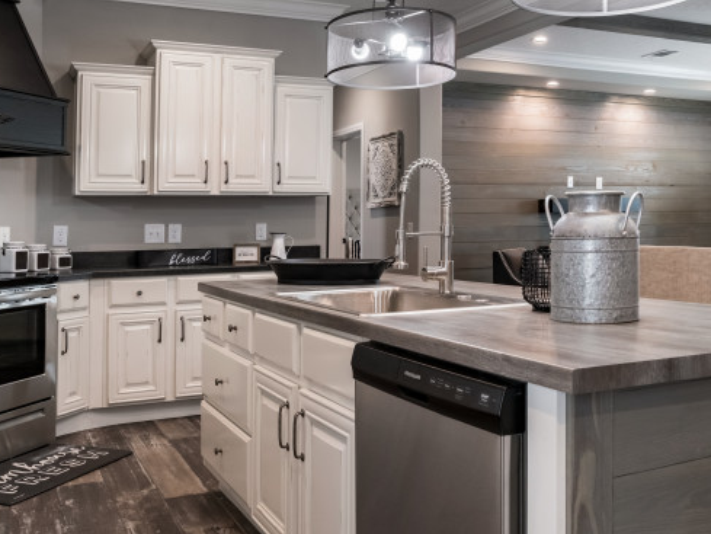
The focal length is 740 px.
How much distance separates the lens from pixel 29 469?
3.60 m

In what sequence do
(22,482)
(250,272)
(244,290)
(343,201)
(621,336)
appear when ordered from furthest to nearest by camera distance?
(343,201) → (250,272) → (22,482) → (244,290) → (621,336)

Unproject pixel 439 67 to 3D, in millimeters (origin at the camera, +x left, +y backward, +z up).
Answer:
(-344, -2981, 812)

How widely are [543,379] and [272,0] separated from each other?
443cm

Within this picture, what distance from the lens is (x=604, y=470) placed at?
127 cm

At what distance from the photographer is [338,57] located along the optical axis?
112 inches

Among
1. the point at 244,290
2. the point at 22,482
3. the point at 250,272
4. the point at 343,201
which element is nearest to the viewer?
the point at 244,290

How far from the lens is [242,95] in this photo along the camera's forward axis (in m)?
4.73

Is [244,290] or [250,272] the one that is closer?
[244,290]

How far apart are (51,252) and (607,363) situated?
3.92 metres

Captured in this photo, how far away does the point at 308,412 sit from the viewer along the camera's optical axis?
7.16ft

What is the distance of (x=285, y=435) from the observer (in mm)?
2338

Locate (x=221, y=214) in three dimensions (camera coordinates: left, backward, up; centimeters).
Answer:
(92, -510, 36)

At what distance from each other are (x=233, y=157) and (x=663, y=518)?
3.87 meters

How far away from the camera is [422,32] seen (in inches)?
106

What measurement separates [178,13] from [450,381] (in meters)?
4.18

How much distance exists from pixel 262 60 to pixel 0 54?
1553 mm

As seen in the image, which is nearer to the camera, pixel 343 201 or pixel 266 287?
pixel 266 287

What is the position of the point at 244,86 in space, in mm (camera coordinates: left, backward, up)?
(708, -4737, 1159)

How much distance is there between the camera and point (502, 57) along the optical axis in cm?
684

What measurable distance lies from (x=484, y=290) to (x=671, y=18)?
4.30m

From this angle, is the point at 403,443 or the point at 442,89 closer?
the point at 403,443

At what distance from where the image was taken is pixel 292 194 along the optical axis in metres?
5.04
